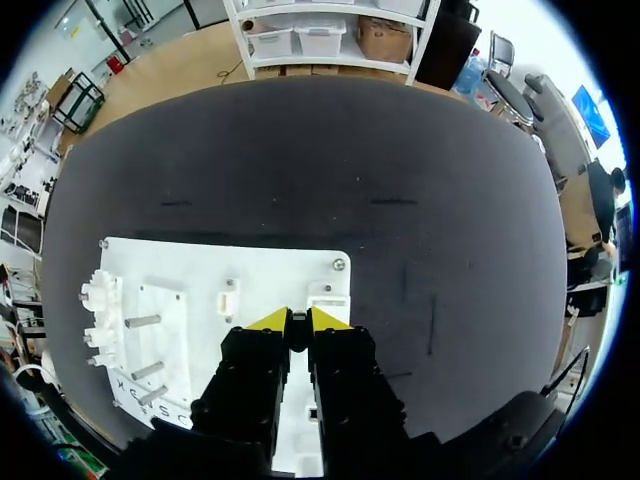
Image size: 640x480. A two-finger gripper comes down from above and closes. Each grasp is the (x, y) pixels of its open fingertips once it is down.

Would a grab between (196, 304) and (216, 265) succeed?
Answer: No

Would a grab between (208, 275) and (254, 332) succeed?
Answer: Yes

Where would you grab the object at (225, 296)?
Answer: [[211, 300], [249, 305]]

